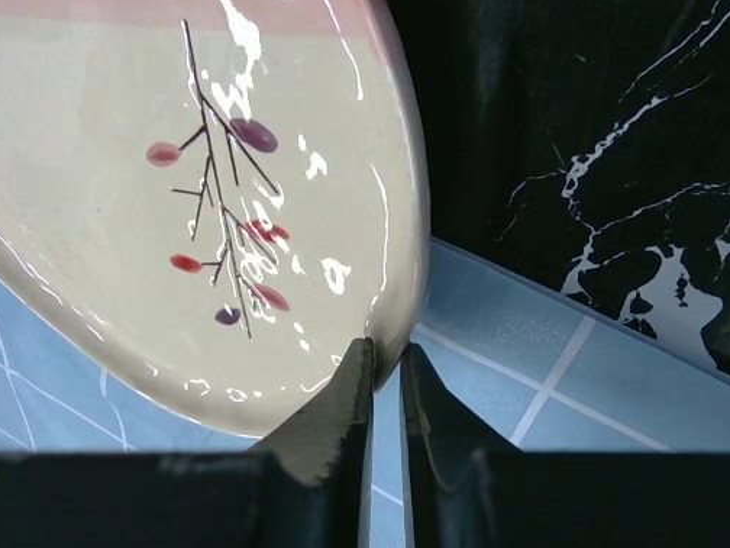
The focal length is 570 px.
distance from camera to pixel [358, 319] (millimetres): 156
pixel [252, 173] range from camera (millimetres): 149
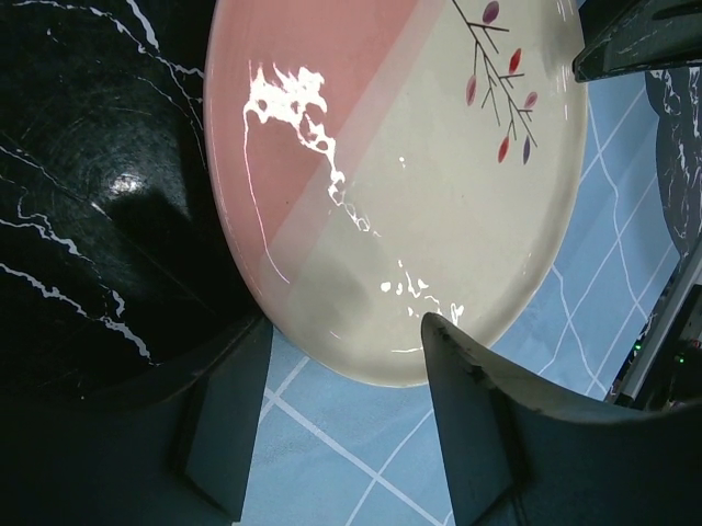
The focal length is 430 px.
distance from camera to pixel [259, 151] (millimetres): 130
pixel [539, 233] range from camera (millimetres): 238
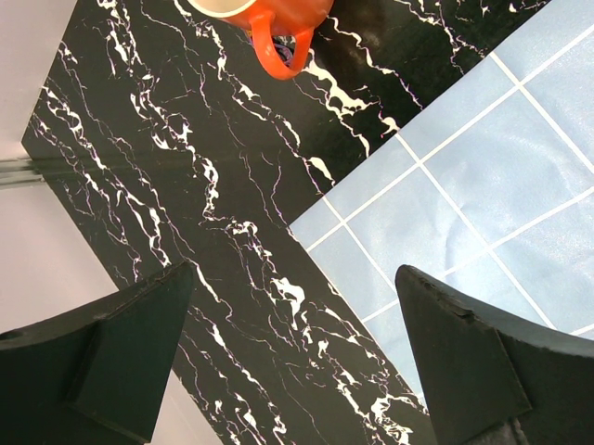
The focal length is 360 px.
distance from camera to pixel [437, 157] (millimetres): 272
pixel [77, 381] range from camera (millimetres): 73
